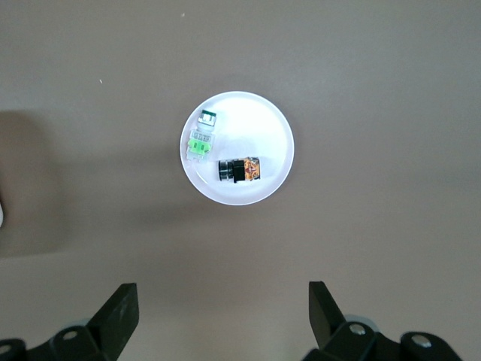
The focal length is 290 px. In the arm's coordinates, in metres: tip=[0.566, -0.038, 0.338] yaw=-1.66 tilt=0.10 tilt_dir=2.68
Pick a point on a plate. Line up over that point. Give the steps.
Plate: pixel (252, 128)
Where the gripper would land: (240, 178)
Offset right in the picture ≈ 0.021 m
Offset up in the picture ≈ 0.079 m
Picture right, in the arm's axes = (cos(yaw), sin(yaw)) = (cos(-1.66), sin(-1.66)) = (-0.089, -0.996)
Picture up, in the arm's axes = (-sin(yaw), cos(yaw)) = (0.996, -0.089)
Move = offset right × picture right + offset up × picture up = 0.021 × (-0.089, -0.996) + 0.079 × (0.996, -0.089) = (0.077, -0.028) m
Goal = tip + move = (0.566, -0.038) + (0.077, -0.028) = (0.643, -0.066) m
Length of the move = √(0.077² + (-0.028)²) = 0.082 m
Lined up already (within 0.02 m)? 0.082 ≥ 0.02, so no
